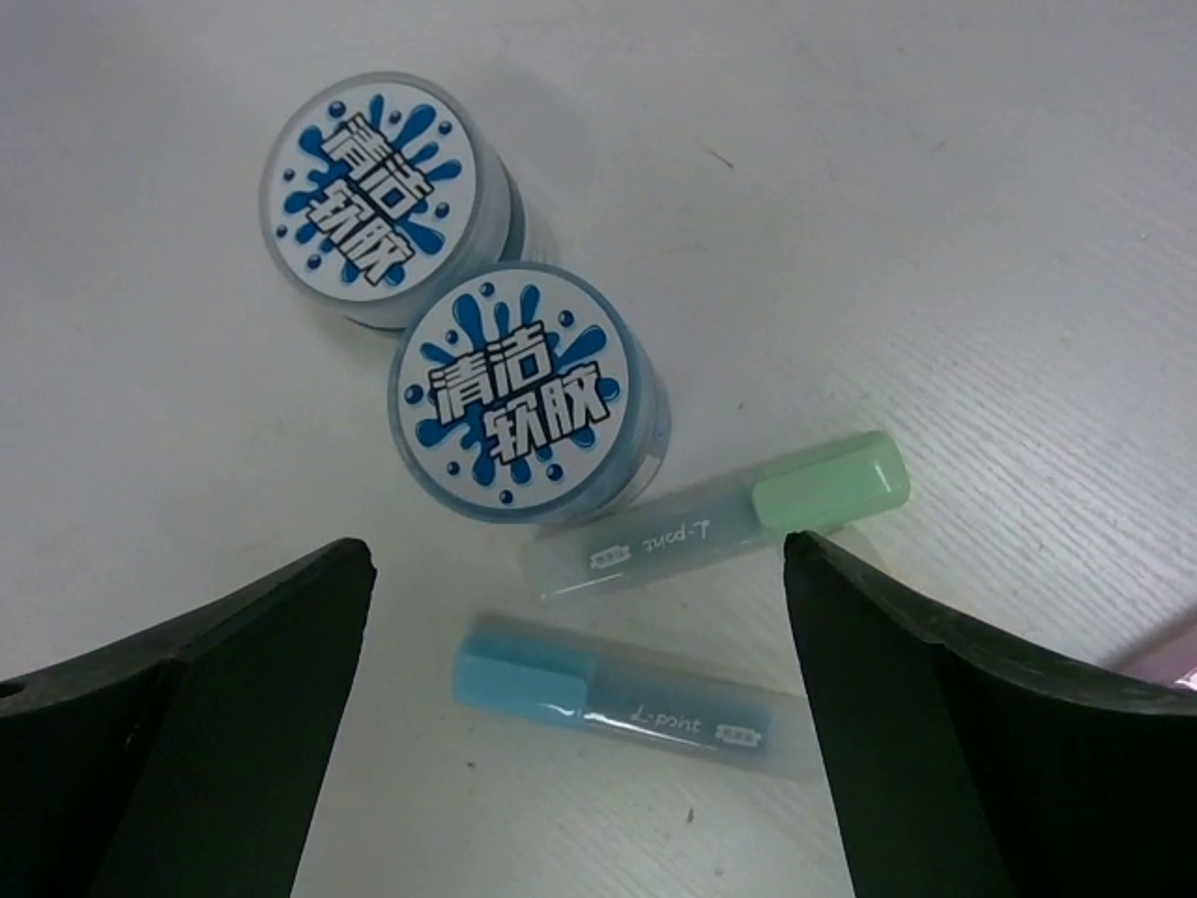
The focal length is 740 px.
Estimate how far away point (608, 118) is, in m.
0.25
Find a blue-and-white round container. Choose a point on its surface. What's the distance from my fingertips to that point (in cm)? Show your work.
Where the fingertips would meet: pixel (576, 550), depth: about 14.9 cm
Blue-and-white round container: pixel (530, 406), depth: about 17.7 cm
Ahead = object depth - fingertip depth = 17.7 - 14.9 = 2.8 cm
Right of the fingertips: about -1.2 cm
Down from the fingertips: about -3.1 cm
Straight-line distance = sqrt(ahead^2 + right^2 + down^2) = sqrt(2.8^2 + (-1.2)^2 + (-3.1)^2) = 4.3 cm
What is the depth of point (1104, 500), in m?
0.21
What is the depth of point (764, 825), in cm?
22.5
